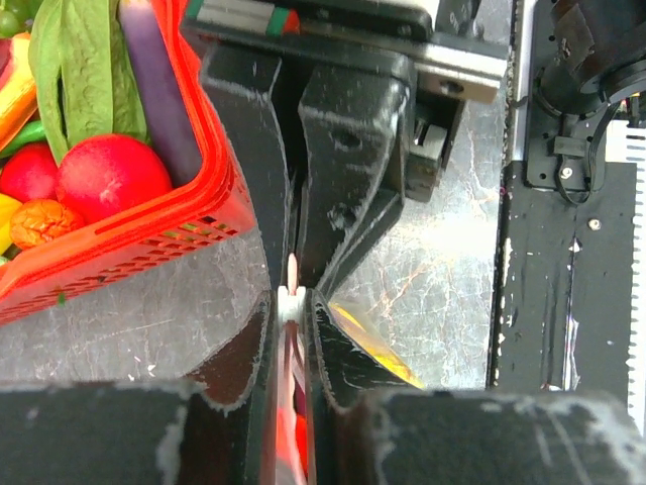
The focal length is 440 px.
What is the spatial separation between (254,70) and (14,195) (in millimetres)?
340

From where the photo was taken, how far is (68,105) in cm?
29.7

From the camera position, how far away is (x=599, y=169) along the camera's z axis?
16.65 inches

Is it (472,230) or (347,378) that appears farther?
(472,230)

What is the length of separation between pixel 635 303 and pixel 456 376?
17.4 cm

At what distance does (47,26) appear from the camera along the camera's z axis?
0.302 m

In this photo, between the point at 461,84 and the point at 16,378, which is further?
the point at 16,378

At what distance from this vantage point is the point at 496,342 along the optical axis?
422mm

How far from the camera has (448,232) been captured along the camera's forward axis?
436 mm

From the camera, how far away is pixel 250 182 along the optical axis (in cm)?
13.4

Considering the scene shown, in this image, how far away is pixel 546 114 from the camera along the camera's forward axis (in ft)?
1.422

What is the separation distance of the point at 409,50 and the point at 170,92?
0.853ft

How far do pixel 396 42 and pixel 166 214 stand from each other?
14.5 centimetres

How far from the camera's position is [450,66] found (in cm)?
9.9

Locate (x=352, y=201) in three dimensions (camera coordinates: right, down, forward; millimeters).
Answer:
(8, -11, 123)

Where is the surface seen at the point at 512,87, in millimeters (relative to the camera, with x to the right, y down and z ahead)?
(191, -157, 452)

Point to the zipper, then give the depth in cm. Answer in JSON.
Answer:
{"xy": [292, 288], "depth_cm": 14.7}

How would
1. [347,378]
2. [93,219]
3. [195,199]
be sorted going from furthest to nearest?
[93,219] > [195,199] > [347,378]
